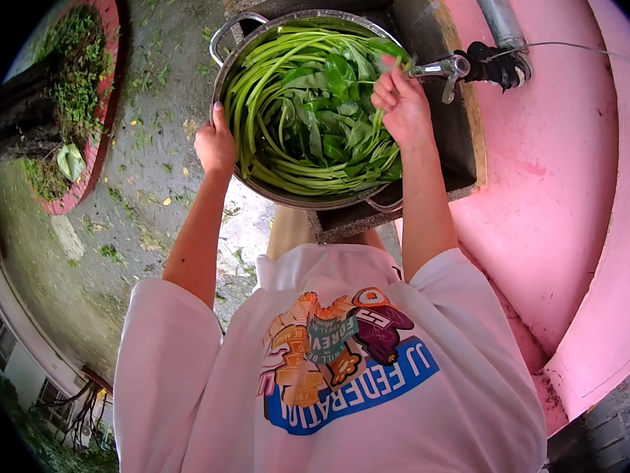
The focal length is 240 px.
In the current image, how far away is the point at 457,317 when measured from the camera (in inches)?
8.78

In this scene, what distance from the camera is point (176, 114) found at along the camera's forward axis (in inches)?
43.19

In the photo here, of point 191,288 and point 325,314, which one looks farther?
point 325,314

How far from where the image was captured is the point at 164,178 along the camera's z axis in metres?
1.298

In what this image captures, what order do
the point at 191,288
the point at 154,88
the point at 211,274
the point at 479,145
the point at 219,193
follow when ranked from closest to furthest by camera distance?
1. the point at 191,288
2. the point at 211,274
3. the point at 219,193
4. the point at 479,145
5. the point at 154,88

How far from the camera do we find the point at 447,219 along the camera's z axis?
0.290 m

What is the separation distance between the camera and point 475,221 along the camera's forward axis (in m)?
0.613

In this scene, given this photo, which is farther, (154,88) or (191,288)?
(154,88)

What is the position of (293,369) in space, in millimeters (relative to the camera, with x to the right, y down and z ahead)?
(-19, 110, 181)

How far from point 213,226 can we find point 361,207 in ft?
1.205

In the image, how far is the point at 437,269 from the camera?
28.4 centimetres

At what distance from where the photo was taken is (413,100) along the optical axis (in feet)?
0.896

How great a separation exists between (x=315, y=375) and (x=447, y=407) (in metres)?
0.126

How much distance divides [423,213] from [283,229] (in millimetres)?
451

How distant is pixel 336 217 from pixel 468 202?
42.1cm

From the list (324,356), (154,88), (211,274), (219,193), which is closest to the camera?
(324,356)

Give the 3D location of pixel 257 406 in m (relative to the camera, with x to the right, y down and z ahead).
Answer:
(-0.047, 0.130, 0.150)

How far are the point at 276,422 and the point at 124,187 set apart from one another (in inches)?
73.69

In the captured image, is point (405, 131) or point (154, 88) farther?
point (154, 88)

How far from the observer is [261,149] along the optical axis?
1.453ft

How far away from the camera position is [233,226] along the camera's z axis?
4.654ft

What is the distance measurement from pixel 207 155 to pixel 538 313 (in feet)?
2.386

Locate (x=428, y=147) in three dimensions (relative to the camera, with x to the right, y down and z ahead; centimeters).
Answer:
(15.3, -12.3, 29.1)
